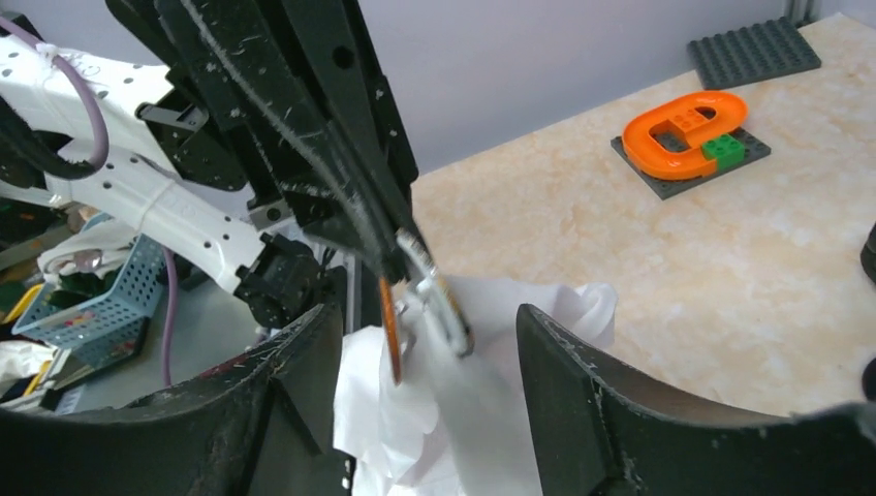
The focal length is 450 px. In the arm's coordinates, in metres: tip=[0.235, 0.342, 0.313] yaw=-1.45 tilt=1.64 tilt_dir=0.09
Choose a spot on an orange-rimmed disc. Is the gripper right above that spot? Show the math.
Orange-rimmed disc: pixel (394, 333)
Going straight down, the gripper lands at: (426, 312)
Gap right in the picture ≈ -0.009 m
Gap up in the picture ≈ -0.009 m
Picture right, in the arm's axes = (cos(yaw), sin(yaw)) = (cos(-1.45), sin(-1.45)) = (0.121, -0.993)
Picture up, in the arm's axes = (-sin(yaw), cos(yaw)) = (0.993, 0.121)
Move = gap right × picture right + gap up × picture up = -0.009 × (0.121, -0.993) + (-0.009) × (0.993, 0.121) = (-0.010, 0.008) m
New position = tip + move = (0.235, 0.342) + (-0.010, 0.008) = (0.225, 0.350) m
Length of the move = √((-0.010)² + 0.008²) = 0.013 m
Lined up (within 0.02 m)? 0.013 < 0.02, so yes
